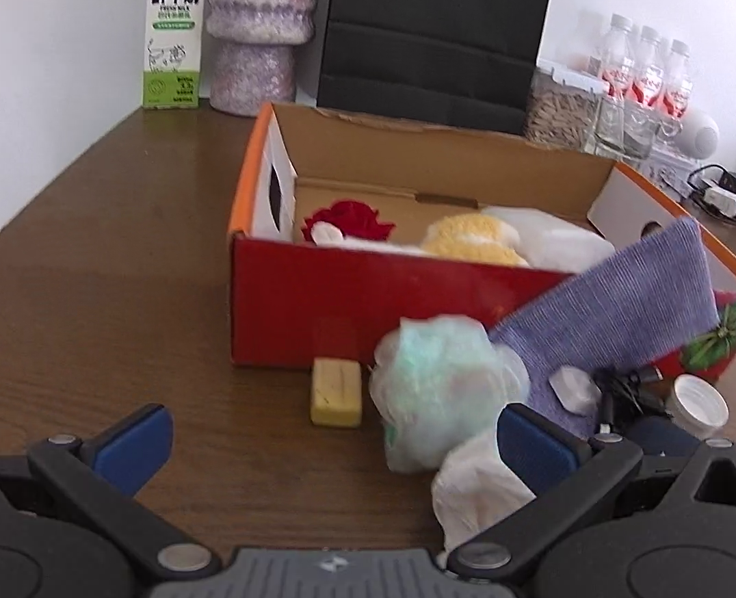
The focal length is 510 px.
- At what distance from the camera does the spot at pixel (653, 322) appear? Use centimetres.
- Approx. 23 centimetres.
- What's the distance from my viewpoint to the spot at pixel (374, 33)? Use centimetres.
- Approx. 53 centimetres.
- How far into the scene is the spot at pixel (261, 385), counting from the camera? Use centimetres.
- Approx. 23 centimetres.
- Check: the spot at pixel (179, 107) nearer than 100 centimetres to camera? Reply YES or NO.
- YES.
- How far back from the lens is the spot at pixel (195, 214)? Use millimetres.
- Approx. 357 millimetres.
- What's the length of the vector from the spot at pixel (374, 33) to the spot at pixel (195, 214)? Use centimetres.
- Approx. 33 centimetres.
